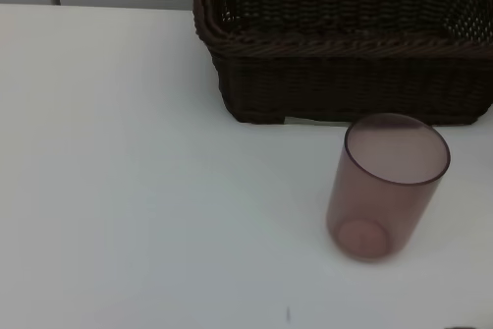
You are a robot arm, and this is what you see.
How wide is the mauve cup near (x=387, y=187) from the gripper's point of view in inches?
=> 2.6
Which sits in front relative to the camera, the dark brown basket near (x=348, y=45) or the mauve cup near (x=387, y=187)?
=> mauve cup
So how long's the mauve cup near (x=387, y=187) in inches?
=> 4.2
Calculate the distance from the dark brown basket near (x=348, y=45) to the mauve cup near (x=387, y=187). Report lengths in inches.
=> 5.4
